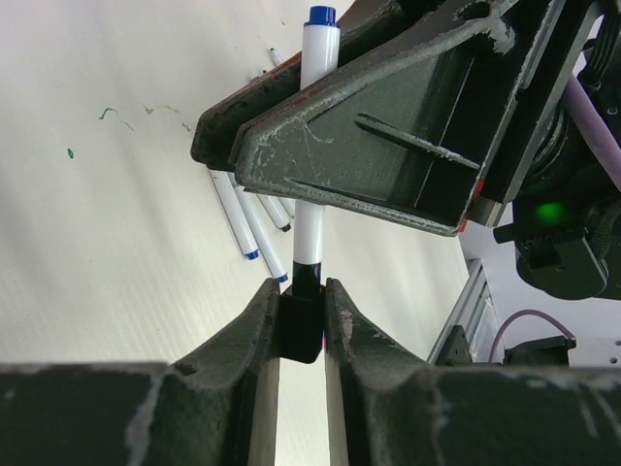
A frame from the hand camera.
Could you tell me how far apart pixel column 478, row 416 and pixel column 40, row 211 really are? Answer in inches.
7.6 in.
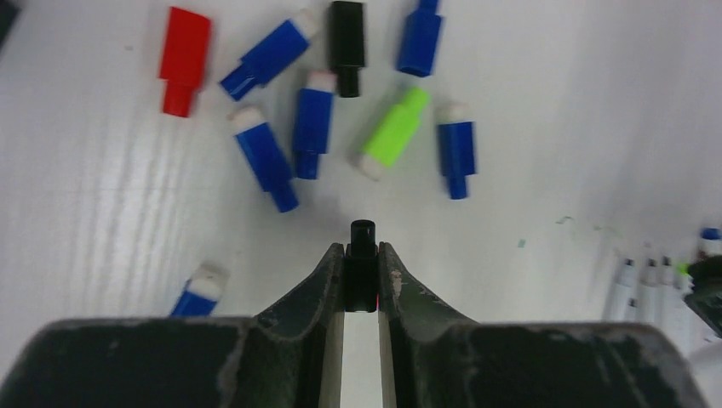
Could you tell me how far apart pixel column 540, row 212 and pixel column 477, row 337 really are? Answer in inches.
7.1 in.
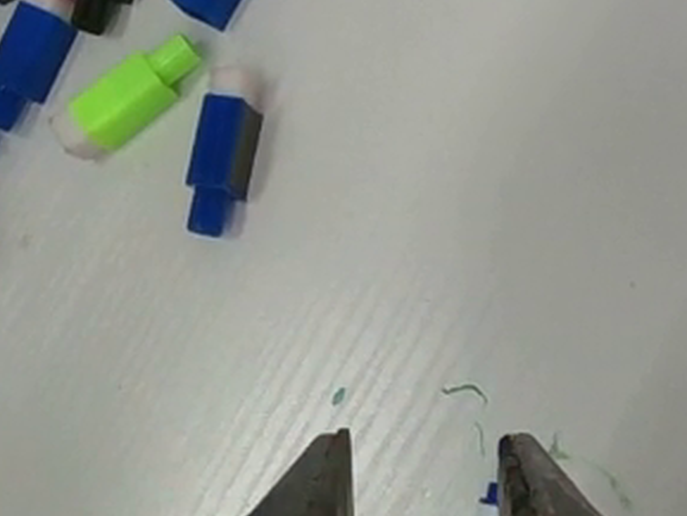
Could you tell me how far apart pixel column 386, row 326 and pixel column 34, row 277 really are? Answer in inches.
3.8 in.
